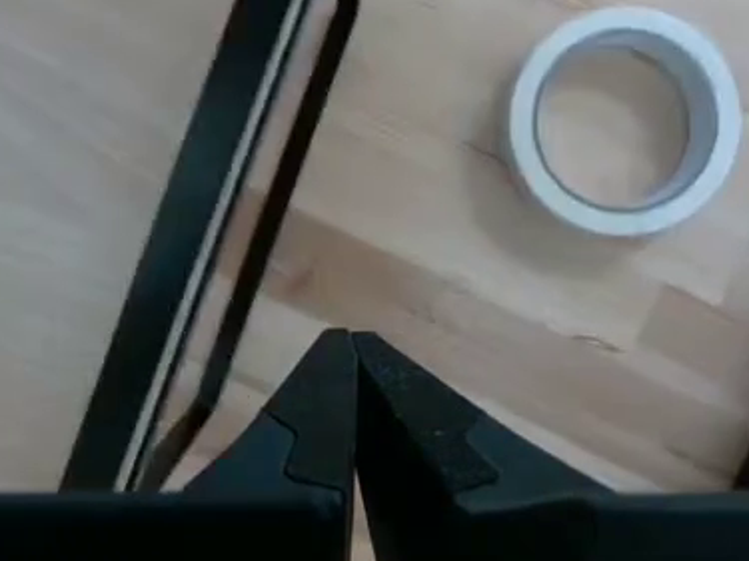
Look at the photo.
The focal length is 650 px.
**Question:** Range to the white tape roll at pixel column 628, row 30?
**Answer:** ~28.9 centimeters

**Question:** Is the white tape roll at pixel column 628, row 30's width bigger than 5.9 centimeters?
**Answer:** yes

